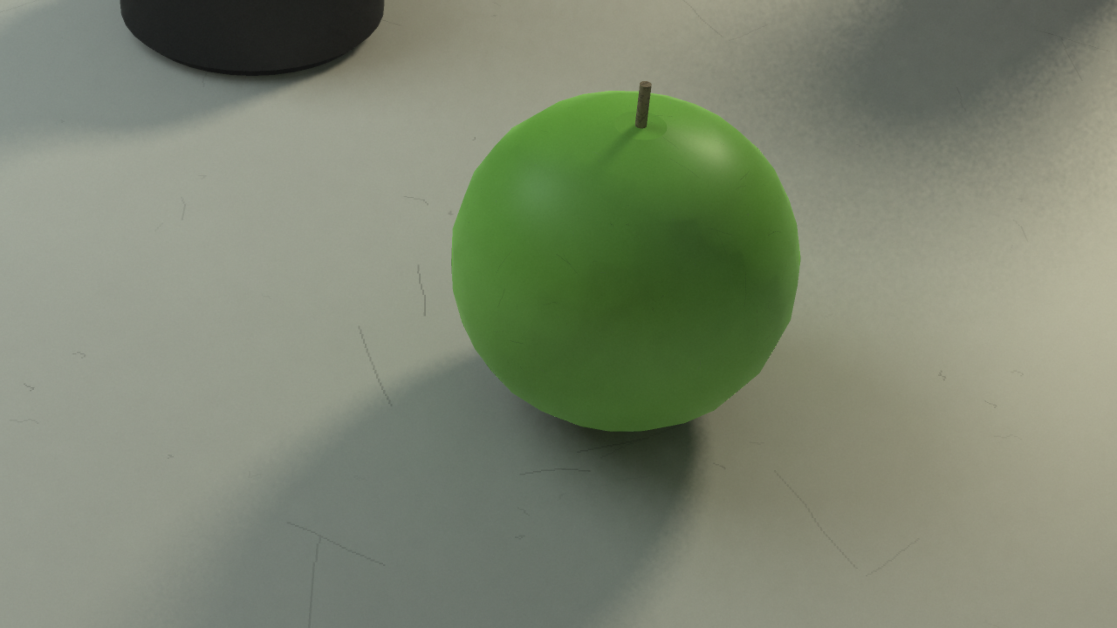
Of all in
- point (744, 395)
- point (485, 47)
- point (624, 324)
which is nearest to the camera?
point (624, 324)

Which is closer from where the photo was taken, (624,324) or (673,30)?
(624,324)

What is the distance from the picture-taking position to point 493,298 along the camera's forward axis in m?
0.368

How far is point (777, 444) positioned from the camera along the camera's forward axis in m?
0.403

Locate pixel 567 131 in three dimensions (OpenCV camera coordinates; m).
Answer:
(0.002, -0.039, 0.371)

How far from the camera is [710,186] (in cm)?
36.3

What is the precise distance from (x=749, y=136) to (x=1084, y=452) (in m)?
0.145

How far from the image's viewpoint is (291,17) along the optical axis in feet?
1.636

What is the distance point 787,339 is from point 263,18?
179 millimetres

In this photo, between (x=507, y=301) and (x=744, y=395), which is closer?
(x=507, y=301)

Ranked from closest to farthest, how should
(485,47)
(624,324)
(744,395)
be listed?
(624,324)
(744,395)
(485,47)

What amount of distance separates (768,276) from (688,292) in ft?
0.068

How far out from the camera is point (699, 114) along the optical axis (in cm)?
38.0

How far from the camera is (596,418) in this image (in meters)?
0.377

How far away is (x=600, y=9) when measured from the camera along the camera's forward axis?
1.831 ft

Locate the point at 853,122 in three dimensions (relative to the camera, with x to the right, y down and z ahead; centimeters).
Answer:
(8.7, -5.7, 51.5)

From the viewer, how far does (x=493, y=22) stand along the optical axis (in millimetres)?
547

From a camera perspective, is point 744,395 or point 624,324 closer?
point 624,324

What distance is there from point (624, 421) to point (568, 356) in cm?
2.4

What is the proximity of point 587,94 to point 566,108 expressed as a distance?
0.012 m

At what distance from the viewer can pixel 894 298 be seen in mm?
449

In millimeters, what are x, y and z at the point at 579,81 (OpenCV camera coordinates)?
(6, -70, 522)

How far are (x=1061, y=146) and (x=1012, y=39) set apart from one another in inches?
2.45
